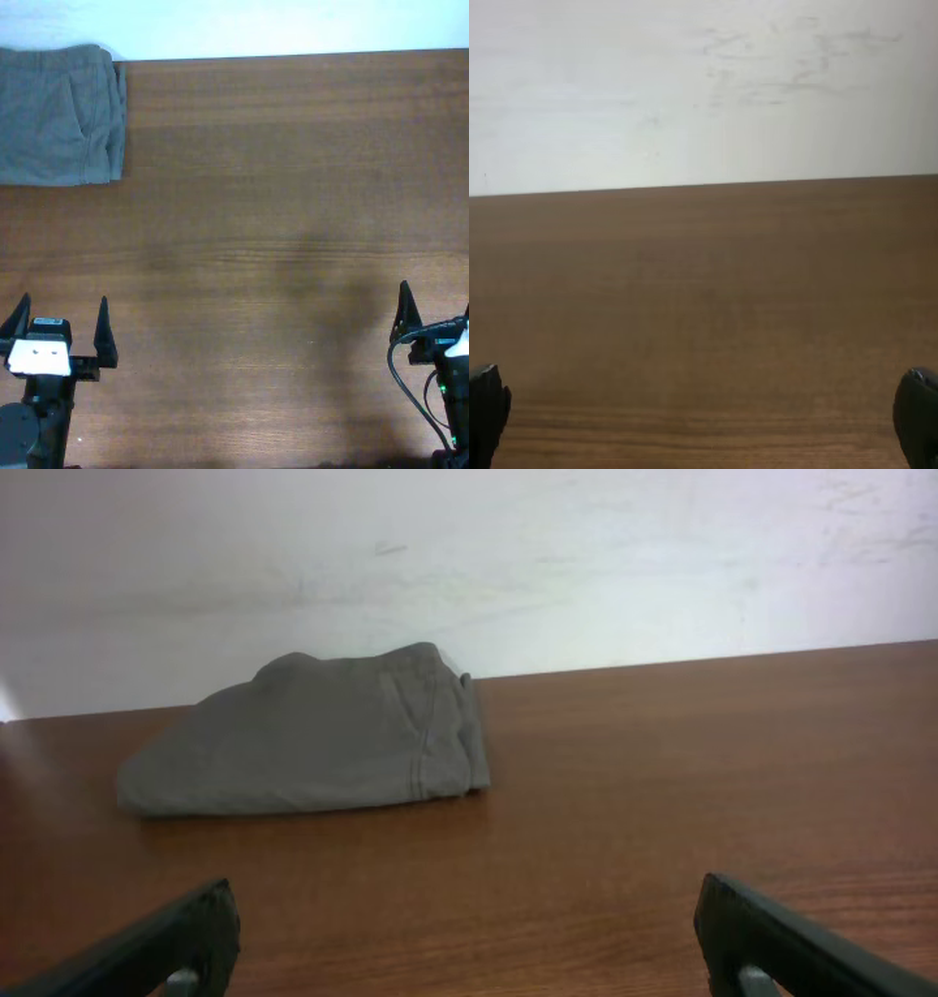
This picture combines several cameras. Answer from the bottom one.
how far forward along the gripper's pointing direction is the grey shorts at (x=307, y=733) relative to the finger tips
0.344 m
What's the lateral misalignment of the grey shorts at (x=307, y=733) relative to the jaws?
left: 0.159 m
